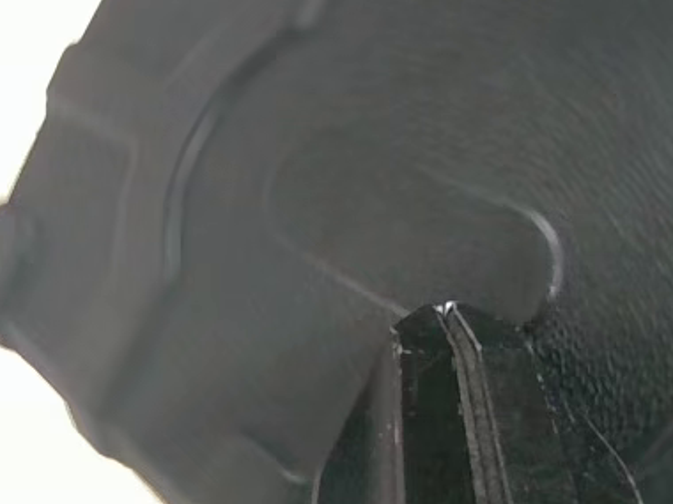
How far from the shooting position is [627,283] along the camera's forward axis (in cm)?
9.4

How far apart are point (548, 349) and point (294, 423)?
46mm

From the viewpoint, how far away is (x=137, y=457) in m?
0.141

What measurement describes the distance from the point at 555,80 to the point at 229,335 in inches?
2.90

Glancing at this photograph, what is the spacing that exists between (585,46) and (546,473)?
0.073 m

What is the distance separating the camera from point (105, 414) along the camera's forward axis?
0.147 m

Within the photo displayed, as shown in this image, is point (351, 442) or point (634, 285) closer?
point (351, 442)

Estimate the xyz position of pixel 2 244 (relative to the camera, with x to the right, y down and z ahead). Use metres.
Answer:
(-0.083, -0.002, 0.181)

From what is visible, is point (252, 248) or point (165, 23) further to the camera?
point (165, 23)

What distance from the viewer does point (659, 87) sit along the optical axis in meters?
0.100

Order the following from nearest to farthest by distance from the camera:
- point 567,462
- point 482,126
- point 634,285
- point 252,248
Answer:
point 567,462 < point 634,285 < point 482,126 < point 252,248

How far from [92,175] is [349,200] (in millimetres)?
76

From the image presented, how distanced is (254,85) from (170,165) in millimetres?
25

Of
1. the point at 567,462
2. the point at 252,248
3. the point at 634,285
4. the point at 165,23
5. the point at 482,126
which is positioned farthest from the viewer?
the point at 165,23

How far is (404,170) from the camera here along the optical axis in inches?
4.77

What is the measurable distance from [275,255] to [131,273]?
3.9 centimetres

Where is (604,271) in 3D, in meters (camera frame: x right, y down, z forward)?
(0.038, 0.003, 0.096)

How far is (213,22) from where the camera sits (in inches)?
6.36

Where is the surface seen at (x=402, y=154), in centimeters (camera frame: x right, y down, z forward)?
(1.2, -1.7, 12.2)

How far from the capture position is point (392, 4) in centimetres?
13.4

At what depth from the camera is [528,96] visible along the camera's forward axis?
0.366ft

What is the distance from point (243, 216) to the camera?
14.0 cm

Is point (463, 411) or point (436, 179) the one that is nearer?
point (463, 411)
